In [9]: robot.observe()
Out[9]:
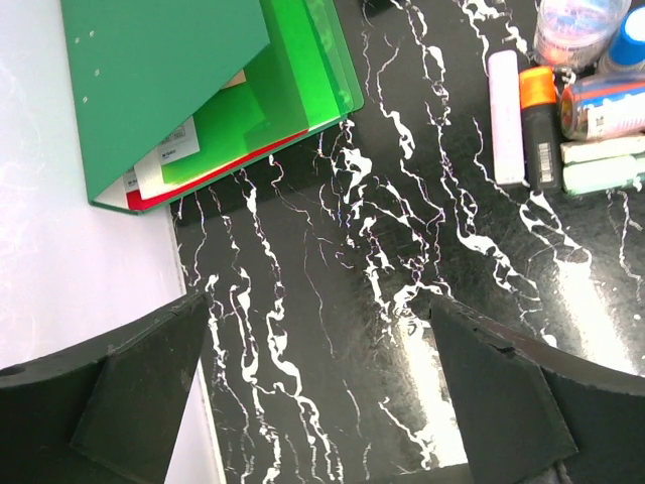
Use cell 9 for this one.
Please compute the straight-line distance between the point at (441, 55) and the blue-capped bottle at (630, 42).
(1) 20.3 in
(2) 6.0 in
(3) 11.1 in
(2)
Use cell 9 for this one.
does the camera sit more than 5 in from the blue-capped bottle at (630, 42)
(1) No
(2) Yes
(2)
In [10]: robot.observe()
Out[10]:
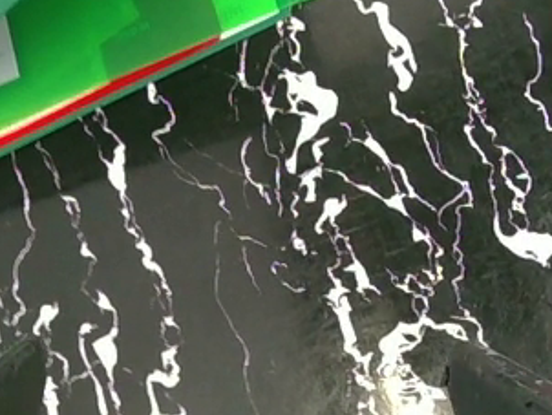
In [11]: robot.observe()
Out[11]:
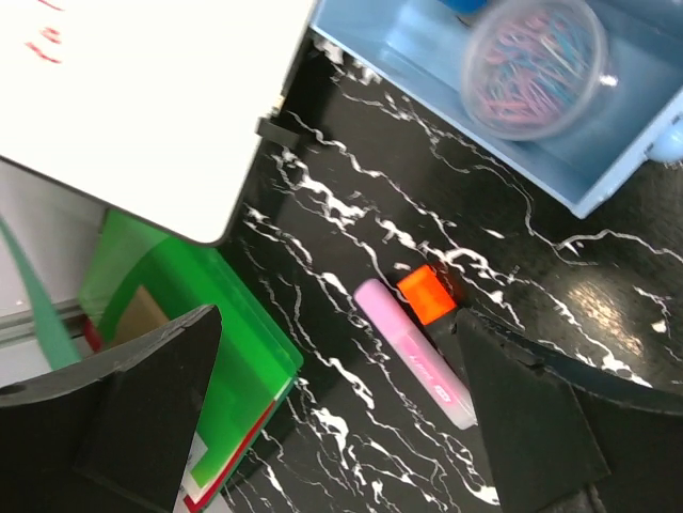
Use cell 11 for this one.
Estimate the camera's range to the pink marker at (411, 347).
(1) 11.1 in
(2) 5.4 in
(1)
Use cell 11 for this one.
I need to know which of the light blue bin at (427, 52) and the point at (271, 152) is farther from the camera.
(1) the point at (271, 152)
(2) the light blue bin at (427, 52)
(1)
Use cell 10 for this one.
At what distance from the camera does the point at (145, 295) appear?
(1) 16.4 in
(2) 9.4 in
(1)
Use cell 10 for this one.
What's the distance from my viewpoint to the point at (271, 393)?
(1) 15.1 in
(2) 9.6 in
(1)
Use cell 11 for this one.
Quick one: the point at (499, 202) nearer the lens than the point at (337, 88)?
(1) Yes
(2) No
(1)
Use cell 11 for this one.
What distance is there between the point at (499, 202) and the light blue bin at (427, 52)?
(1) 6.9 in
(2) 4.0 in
(2)
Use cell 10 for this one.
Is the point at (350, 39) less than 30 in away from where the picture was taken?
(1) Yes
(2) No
(1)
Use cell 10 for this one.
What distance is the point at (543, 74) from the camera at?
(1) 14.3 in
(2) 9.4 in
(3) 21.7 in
(1)
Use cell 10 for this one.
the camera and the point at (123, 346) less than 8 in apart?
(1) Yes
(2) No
(2)
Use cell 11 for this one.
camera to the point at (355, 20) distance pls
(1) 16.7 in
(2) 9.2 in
(2)
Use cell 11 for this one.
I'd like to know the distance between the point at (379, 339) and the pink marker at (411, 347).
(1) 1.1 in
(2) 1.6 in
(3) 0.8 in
(2)
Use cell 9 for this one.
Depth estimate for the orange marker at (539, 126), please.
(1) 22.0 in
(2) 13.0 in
(2)
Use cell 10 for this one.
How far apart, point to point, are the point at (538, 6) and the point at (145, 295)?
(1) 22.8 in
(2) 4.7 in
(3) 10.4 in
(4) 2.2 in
(3)
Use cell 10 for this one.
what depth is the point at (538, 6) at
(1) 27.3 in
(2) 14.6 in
(2)
